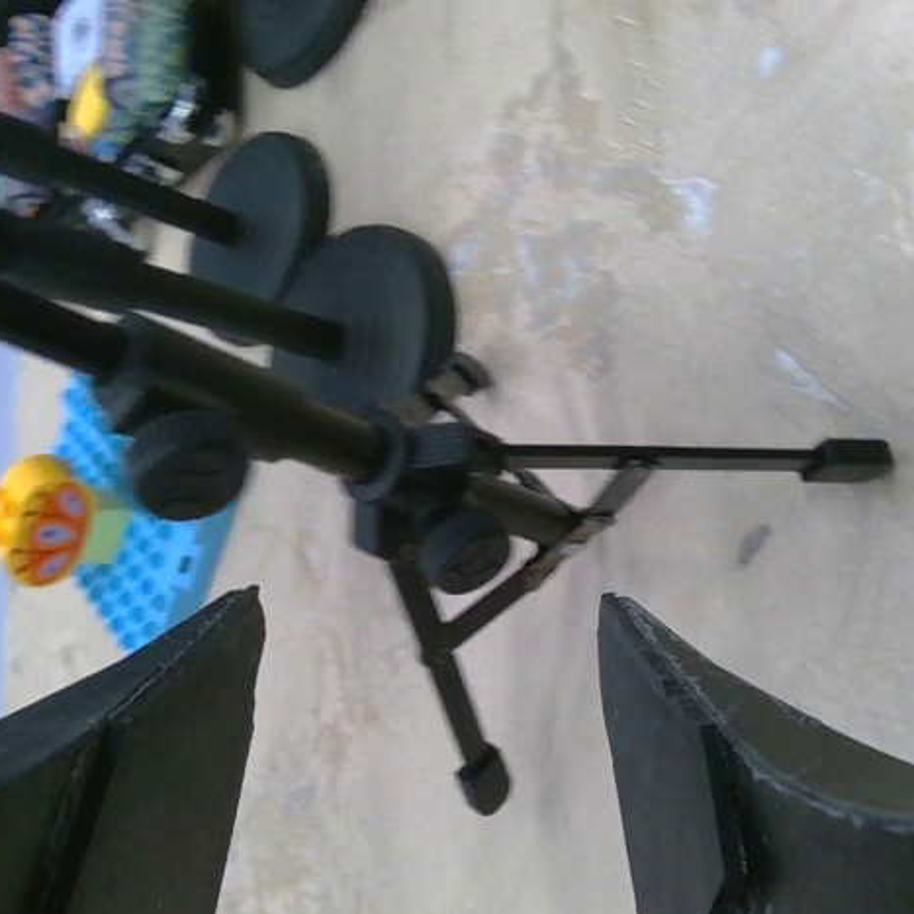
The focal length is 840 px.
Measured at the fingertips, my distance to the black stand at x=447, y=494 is 47 millimetres.
